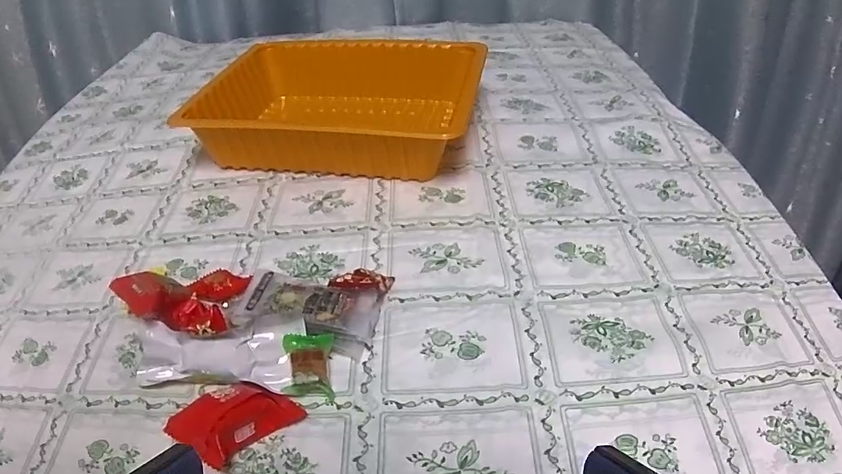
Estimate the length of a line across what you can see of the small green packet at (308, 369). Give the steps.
True size ≈ 3.5 cm
Edge pixels: (308, 334), (308, 393)
Apparent size = 393 - 334 = 59 px
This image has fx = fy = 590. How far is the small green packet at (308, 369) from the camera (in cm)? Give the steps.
Distance = focal length * true size / apparent size = 590 * 3.5 / 59 = 35.0 cm
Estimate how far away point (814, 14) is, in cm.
86.2
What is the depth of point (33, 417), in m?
0.33
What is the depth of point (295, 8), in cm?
93.6
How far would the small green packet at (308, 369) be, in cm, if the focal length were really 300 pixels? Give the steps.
Distance = focal length * true size / apparent size = 300 * 3.5 / 59 = 17.8 cm
